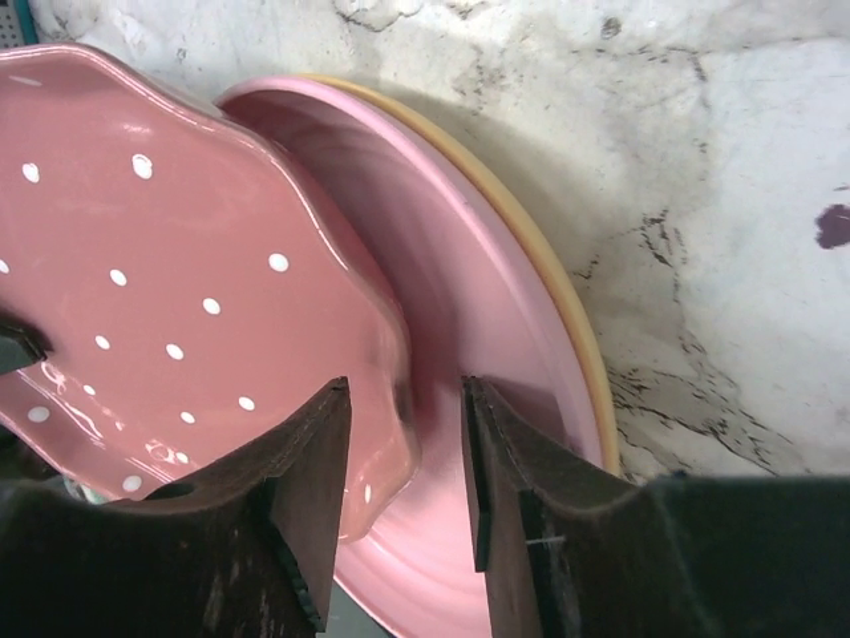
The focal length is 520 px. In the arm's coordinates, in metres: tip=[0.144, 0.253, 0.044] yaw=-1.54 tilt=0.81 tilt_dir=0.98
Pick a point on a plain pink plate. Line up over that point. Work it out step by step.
Plain pink plate: at (482, 318)
Where the gripper would land: (408, 391)
Offset right in the picture ≈ 0.015 m
Offset up in the picture ≈ 0.021 m
Picture right, in the arm's axes = (cos(yaw), sin(yaw)) = (cos(-1.54), sin(-1.54)) = (0.031, -1.000)
Picture up, in the arm's axes = (-sin(yaw), cos(yaw)) = (1.000, 0.031)
Move = offset right × picture right + offset up × picture up = 0.015 × (0.031, -1.000) + 0.021 × (1.000, 0.031) = (0.021, -0.014) m
New position = tip + move = (0.144, 0.253) + (0.021, -0.014) = (0.165, 0.239) m
Distance to move = √(0.021² + (-0.014)²) = 0.025 m
Lined up to begin with (within 0.02 m)? 0.025 ≥ 0.02, so no
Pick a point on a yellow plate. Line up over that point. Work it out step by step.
Yellow plate: at (547, 265)
Where the gripper would land: (408, 391)
Offset right in the picture ≈ 0.037 m
Offset up in the picture ≈ 0.044 m
Picture right, in the arm's axes = (cos(yaw), sin(yaw)) = (cos(-1.54), sin(-1.54)) = (0.031, -1.000)
Picture up, in the arm's axes = (-sin(yaw), cos(yaw)) = (1.000, 0.031)
Move = offset right × picture right + offset up × picture up = 0.037 × (0.031, -1.000) + 0.044 × (1.000, 0.031) = (0.045, -0.036) m
New position = tip + move = (0.144, 0.253) + (0.045, -0.036) = (0.189, 0.217) m
Distance to move = √(0.045² + (-0.036)²) = 0.058 m
Lined up to begin with (within 0.02 m)? 0.058 ≥ 0.02, so no
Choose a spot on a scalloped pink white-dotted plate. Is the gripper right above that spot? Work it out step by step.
Scalloped pink white-dotted plate: at (195, 285)
Where the gripper would land: (408, 391)
Offset right in the picture ≈ -0.069 m
Offset up in the picture ≈ 0.022 m
Picture right, in the arm's axes = (cos(yaw), sin(yaw)) = (cos(-1.54), sin(-1.54)) = (0.031, -1.000)
Picture up, in the arm's axes = (-sin(yaw), cos(yaw)) = (1.000, 0.031)
Move = offset right × picture right + offset up × picture up = -0.069 × (0.031, -1.000) + 0.022 × (1.000, 0.031) = (0.020, 0.070) m
New position = tip + move = (0.144, 0.253) + (0.020, 0.070) = (0.164, 0.323) m
Distance to move = √(0.020² + 0.070²) = 0.073 m
Lined up (within 0.02 m)? 0.073 ≥ 0.02, so no
